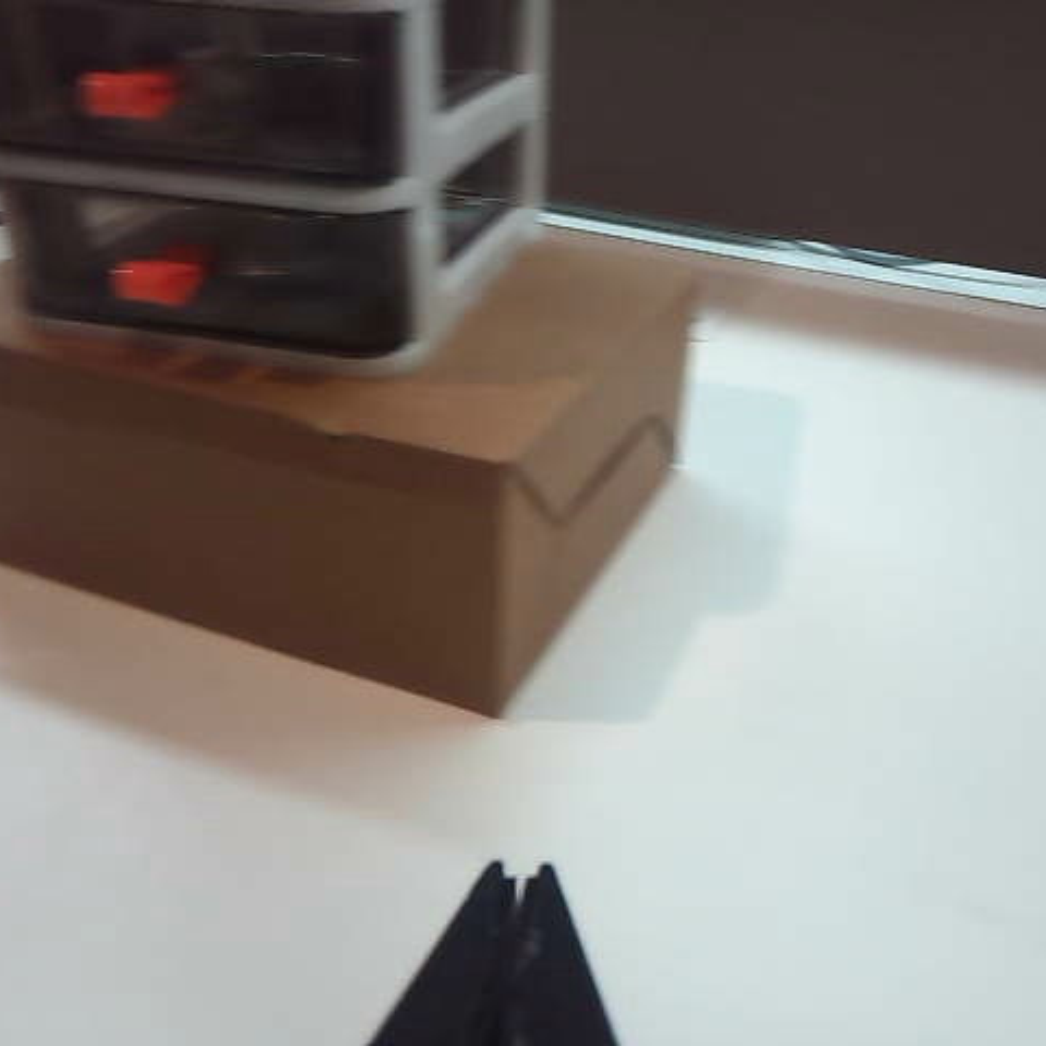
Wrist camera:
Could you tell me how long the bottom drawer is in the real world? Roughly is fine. 11 cm
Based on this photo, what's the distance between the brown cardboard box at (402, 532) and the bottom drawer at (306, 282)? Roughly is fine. 8 cm
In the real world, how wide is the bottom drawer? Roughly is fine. 4 cm
